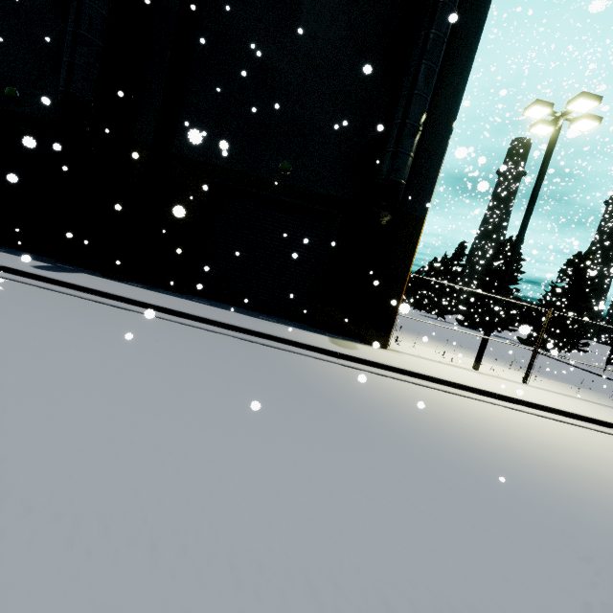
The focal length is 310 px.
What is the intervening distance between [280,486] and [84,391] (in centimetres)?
305

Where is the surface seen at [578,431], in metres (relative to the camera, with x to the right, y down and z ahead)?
(7.60, 3.49, 8.55)

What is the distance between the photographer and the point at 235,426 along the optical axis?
4.37 metres

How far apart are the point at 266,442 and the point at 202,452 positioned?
35.6 inches

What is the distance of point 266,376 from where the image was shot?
21.5ft

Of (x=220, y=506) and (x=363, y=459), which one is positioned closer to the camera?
(x=220, y=506)

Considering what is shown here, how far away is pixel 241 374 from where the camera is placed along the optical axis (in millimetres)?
6270

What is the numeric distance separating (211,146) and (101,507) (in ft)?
37.9

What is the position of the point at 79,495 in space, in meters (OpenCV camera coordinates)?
(-2.00, 1.67, 2.71)

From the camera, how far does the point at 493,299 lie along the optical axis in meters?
41.6

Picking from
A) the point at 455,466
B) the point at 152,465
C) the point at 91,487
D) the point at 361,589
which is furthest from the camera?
the point at 455,466

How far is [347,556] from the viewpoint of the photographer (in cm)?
280

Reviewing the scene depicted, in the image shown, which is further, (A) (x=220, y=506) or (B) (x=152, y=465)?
(B) (x=152, y=465)

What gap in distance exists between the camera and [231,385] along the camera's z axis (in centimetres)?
568

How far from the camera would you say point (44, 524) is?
2.38 meters

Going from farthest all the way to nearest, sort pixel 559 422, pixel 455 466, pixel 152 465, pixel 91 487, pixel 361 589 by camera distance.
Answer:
1. pixel 559 422
2. pixel 455 466
3. pixel 152 465
4. pixel 91 487
5. pixel 361 589

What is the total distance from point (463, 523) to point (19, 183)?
16816mm

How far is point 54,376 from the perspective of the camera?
14.6ft

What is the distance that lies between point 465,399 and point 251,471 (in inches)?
287

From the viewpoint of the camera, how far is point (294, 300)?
1214cm

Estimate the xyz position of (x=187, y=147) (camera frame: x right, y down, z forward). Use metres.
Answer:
(-4.36, -5.83, 11.20)

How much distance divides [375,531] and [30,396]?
4439 mm
